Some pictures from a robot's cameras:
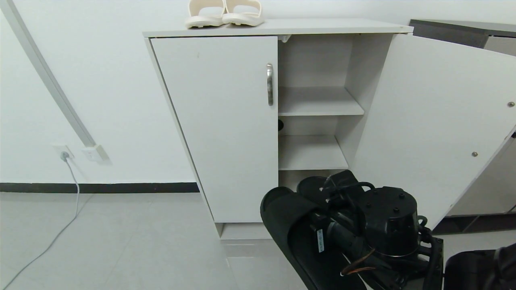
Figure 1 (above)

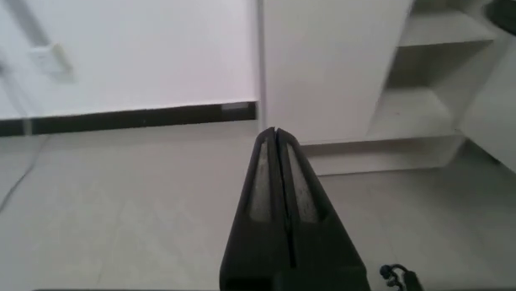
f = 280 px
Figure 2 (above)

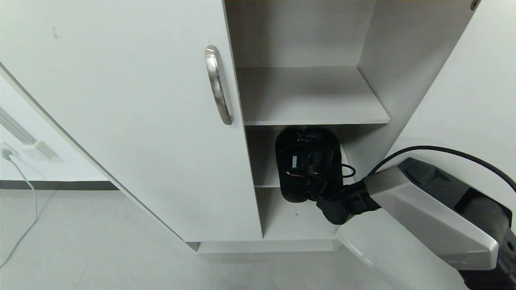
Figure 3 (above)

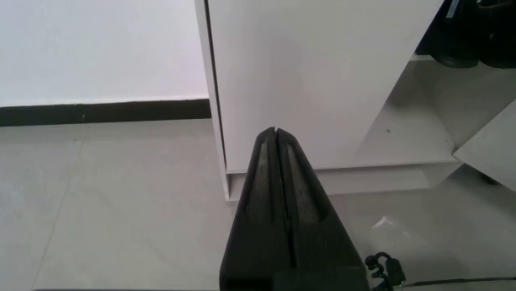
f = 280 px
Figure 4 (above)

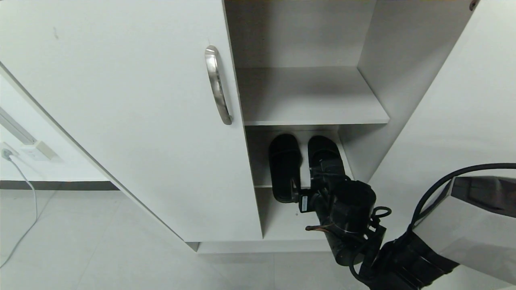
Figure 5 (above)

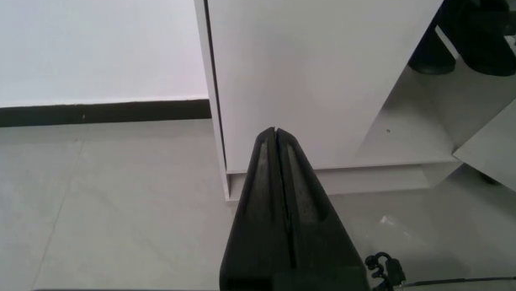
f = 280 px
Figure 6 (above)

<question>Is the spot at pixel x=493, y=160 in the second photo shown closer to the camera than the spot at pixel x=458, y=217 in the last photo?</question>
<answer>No.</answer>
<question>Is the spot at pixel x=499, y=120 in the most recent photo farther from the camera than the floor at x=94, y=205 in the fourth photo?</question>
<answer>No.</answer>
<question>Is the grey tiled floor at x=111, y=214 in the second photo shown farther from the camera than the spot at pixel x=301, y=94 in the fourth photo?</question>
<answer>Yes.</answer>
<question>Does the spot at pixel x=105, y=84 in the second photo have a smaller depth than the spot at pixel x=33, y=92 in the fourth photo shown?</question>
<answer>No.</answer>
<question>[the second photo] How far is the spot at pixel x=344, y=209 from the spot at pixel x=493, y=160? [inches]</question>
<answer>16.1 inches.</answer>
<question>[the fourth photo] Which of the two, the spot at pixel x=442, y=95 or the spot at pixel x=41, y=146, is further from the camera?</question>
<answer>The spot at pixel x=41, y=146.</answer>
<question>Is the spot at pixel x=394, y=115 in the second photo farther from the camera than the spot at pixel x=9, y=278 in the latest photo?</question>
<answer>Yes.</answer>
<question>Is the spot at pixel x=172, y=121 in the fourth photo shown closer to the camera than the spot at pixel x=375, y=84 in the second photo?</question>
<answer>No.</answer>
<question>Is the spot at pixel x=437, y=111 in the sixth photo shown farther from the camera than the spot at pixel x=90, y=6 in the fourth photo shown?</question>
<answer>Yes.</answer>
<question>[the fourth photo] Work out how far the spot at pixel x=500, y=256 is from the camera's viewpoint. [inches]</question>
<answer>20.2 inches.</answer>
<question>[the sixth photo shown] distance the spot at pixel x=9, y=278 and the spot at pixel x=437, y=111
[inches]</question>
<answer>32.1 inches.</answer>
